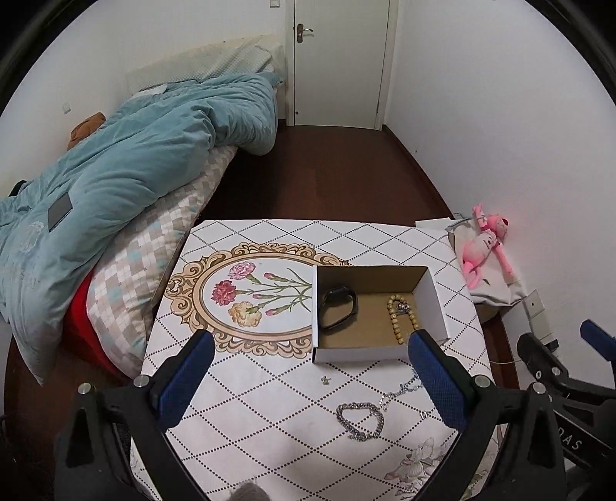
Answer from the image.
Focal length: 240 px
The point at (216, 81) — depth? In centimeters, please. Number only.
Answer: 113.2
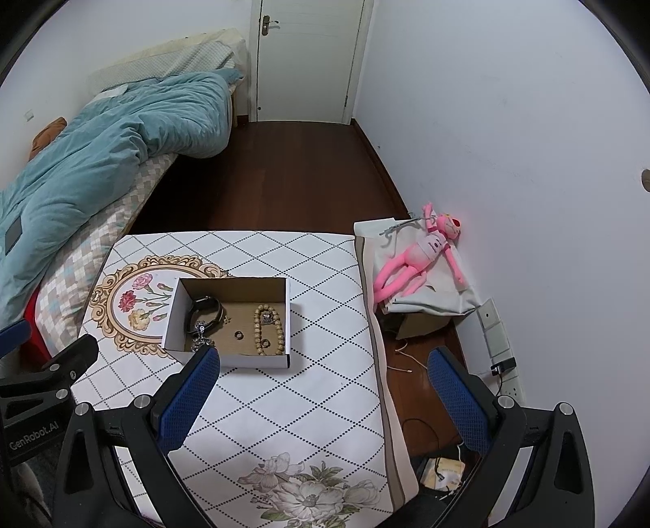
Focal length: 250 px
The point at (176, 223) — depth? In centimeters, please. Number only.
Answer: 107.6
